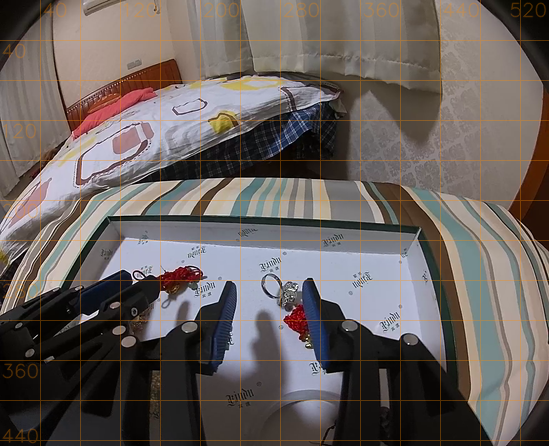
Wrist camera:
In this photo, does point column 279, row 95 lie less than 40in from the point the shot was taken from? yes
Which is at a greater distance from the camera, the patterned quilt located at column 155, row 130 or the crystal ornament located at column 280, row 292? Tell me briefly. That's the patterned quilt.
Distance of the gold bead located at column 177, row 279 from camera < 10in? yes
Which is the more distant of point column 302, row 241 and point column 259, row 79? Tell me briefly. It's point column 259, row 79.
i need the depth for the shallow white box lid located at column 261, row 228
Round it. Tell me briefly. Maybe 7in.
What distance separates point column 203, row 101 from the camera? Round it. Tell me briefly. Somewhere near 23in.
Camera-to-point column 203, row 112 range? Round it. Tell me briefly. Somewhere near 21in.
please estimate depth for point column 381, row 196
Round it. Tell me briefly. Roughly 10in from the viewpoint.
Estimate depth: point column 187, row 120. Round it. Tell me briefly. About 20in from the camera.
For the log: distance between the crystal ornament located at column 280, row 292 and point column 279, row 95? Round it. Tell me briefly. About 25in.
